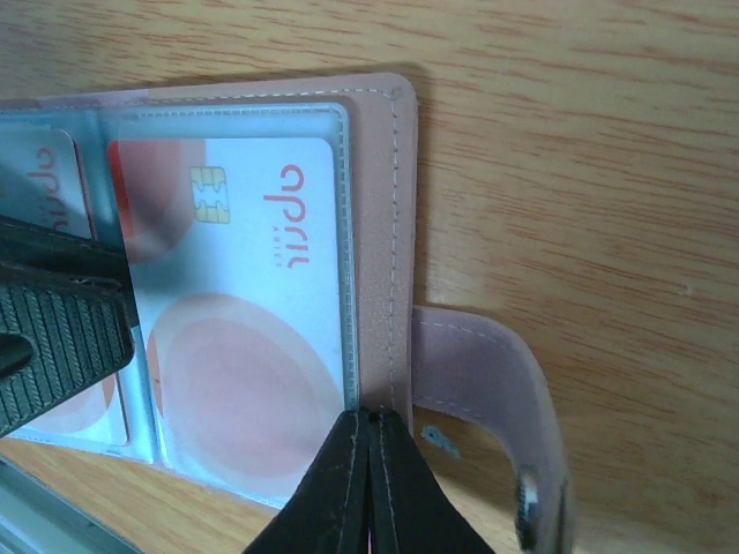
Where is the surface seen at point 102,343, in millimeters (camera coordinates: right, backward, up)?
(-49, -84, -13)

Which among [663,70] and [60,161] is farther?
[60,161]

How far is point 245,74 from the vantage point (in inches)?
3.49

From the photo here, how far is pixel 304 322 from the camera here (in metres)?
0.09

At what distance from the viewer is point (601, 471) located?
81 millimetres

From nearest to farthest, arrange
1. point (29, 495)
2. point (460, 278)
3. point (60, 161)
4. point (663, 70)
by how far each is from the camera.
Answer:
1. point (663, 70)
2. point (460, 278)
3. point (60, 161)
4. point (29, 495)

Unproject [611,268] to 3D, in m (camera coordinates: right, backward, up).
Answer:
(0.039, -0.072, 0.001)

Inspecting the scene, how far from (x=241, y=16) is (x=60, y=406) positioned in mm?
114

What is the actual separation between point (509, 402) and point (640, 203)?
0.133 feet

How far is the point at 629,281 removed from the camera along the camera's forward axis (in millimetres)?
71

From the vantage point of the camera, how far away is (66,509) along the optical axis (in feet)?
0.66

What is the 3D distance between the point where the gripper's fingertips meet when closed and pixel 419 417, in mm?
11

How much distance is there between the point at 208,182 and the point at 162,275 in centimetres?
2.6

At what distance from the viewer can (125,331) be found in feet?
0.28

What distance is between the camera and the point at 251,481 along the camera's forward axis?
0.364ft

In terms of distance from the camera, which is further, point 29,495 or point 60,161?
point 29,495

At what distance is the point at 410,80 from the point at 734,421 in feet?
0.25

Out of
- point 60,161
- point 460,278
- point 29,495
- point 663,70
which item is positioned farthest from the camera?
point 29,495

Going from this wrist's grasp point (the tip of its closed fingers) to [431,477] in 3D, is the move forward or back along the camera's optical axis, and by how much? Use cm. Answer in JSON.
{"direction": "back", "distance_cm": 3.0}

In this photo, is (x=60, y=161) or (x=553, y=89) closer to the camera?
(x=553, y=89)

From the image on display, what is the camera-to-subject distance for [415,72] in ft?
0.25

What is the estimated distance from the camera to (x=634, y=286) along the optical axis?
0.232 feet

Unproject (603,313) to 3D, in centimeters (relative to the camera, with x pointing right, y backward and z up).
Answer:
(3.9, -7.4, -0.6)

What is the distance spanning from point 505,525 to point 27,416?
0.309ft

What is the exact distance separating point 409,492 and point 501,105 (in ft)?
0.20

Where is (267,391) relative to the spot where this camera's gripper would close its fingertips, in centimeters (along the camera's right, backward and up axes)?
(-2.2, -0.5, 0.8)

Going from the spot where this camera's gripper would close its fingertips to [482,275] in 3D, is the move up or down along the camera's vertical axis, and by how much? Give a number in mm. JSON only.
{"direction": "up", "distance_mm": 34}
